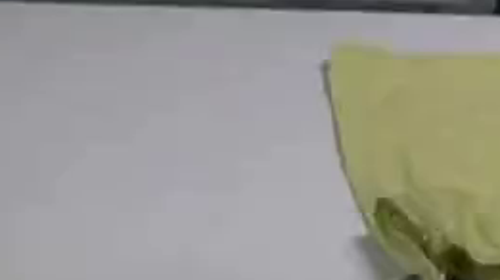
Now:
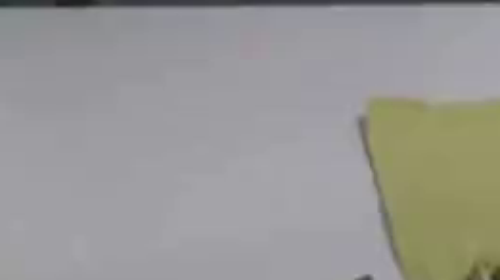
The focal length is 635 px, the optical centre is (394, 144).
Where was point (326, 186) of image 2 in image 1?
[98, 273]
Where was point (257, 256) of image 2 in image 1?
out of view
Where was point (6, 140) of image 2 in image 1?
out of view
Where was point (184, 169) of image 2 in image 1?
out of view
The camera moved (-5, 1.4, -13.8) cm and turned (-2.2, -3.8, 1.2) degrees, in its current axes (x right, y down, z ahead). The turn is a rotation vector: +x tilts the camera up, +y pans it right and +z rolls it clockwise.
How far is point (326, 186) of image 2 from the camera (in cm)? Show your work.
In image 1: (98, 273)
Lens distortion: small
Without the rotation = (98, 273) rotated by (2.2, 3.8, -1.2) degrees = (152, 250)
Disparity in x = 152 − 326 = -174 px
Pixels from centre = 152 − 394 = -242 px
Depth = (focal length × move right − pixels from centre × move ahead) / disparity = (635 × (-5) − (-242) × (-13.8)) / (-174) = (-3175 − 3339.6) / (-174) = -6514.6 / (-174) = 37.4 cm
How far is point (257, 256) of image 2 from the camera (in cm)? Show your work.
In image 1: out of view, so can't triangulate
Estimated depth ≈ 31.4 cm
